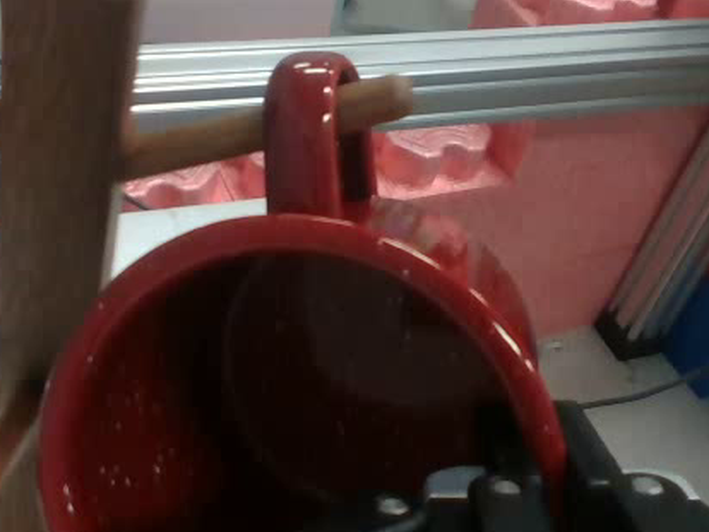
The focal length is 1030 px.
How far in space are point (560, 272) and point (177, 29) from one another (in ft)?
1.870

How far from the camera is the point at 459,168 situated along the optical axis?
43.24 inches

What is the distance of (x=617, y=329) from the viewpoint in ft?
4.601

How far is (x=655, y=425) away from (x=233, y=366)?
120.2 cm

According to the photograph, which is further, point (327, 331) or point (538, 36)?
point (538, 36)

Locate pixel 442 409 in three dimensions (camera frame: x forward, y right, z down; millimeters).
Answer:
(225, 19, 31)

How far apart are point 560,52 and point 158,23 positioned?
1.283 ft

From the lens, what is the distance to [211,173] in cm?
100.5

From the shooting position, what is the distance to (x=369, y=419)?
0.230 metres

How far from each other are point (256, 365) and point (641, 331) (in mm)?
1218

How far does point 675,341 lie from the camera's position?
4.593ft

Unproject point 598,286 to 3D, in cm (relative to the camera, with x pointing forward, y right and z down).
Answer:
(136.8, 32.2, 2.7)

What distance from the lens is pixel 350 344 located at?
226 mm

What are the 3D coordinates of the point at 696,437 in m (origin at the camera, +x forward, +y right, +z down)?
(1.339, 0.440, 0.221)

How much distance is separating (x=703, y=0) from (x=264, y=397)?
98.4 cm

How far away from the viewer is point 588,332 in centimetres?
143.5

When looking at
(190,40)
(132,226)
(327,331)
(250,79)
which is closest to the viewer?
(327,331)

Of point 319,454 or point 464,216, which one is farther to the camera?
point 464,216

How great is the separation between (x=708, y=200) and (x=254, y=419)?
1.089 meters

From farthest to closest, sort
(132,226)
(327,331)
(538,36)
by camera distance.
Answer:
1. (538,36)
2. (132,226)
3. (327,331)

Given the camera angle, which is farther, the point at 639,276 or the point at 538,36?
the point at 639,276

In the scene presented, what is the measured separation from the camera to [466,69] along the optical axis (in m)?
0.864

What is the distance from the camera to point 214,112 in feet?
2.634
